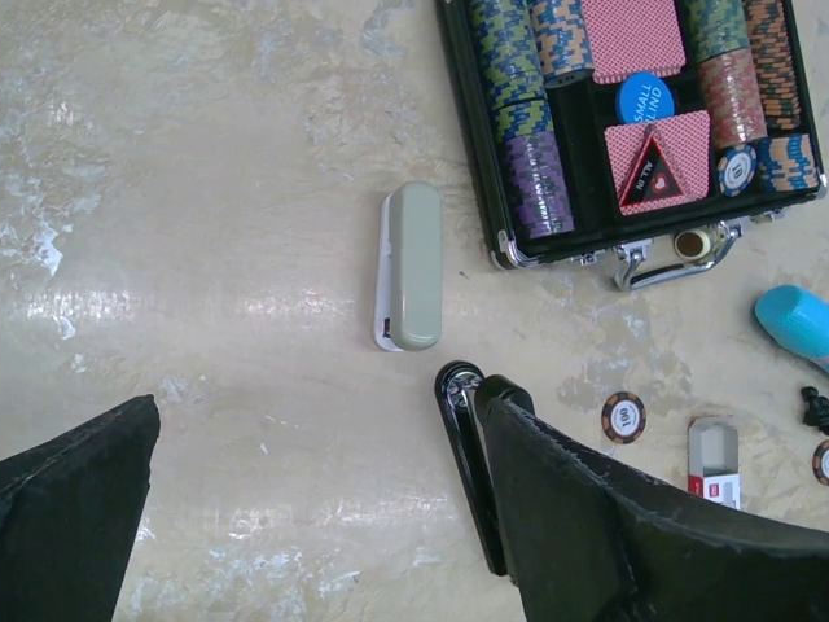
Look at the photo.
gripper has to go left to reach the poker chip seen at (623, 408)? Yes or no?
no
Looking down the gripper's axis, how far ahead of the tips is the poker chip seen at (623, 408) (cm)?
Estimated 14.8cm.
